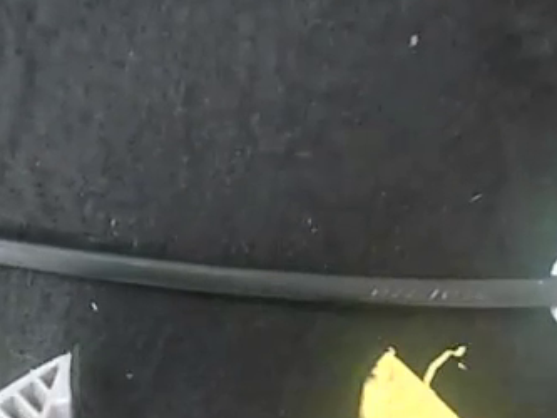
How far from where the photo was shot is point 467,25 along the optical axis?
13.4 cm

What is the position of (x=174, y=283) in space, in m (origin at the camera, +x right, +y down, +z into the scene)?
(-0.017, 0.012, 0.127)

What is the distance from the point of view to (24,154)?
0.12 meters

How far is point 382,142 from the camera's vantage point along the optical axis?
0.13 metres

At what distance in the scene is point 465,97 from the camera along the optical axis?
5.33 inches

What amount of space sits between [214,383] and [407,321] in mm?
35

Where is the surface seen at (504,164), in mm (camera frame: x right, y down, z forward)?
(38, -7, 138)

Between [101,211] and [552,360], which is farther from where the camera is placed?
[552,360]

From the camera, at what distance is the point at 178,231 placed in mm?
127

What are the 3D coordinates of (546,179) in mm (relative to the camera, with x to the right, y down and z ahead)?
(45, -5, 140)

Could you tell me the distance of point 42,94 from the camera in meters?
0.12

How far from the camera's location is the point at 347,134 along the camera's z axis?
0.13 metres

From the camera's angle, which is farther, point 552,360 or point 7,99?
point 552,360

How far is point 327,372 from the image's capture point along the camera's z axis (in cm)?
13.6

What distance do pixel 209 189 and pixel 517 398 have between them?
68mm

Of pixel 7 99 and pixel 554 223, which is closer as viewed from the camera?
pixel 7 99

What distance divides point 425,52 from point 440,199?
2.5 centimetres

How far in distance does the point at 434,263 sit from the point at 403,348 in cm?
1.6

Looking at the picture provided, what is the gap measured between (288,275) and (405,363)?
27 mm

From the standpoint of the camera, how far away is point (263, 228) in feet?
0.43

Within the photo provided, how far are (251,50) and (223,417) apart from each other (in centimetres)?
6.3
